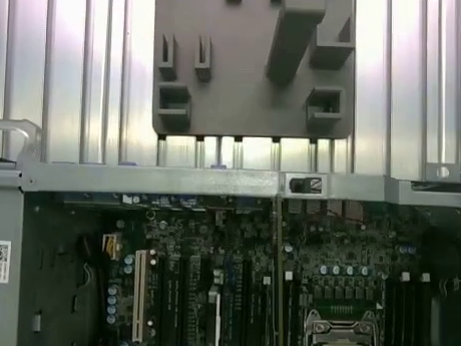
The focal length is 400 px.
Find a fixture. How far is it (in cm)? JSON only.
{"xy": [235, 79], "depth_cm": 41.1}
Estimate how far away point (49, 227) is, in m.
0.278
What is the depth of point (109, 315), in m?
0.378
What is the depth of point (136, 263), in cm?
37.4
